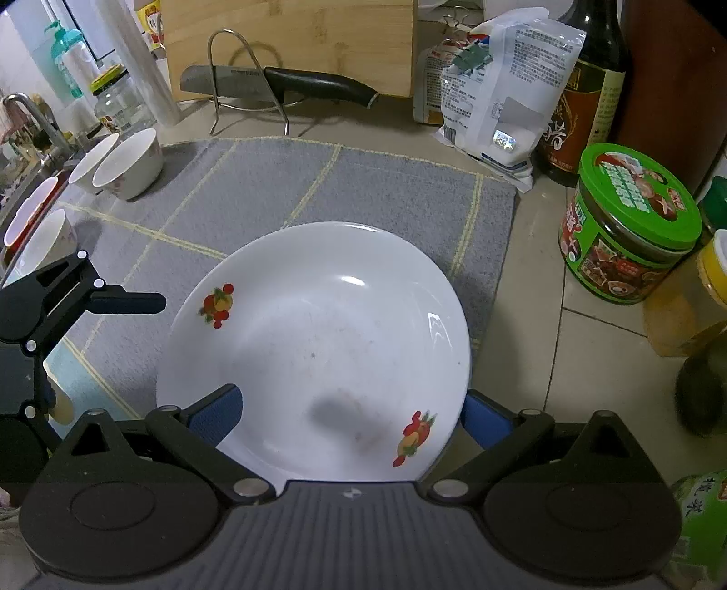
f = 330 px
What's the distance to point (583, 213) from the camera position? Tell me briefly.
Its depth is about 7.0 inches.
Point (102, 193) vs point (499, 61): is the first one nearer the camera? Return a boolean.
false
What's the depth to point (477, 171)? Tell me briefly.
Depth: 10.8 inches.
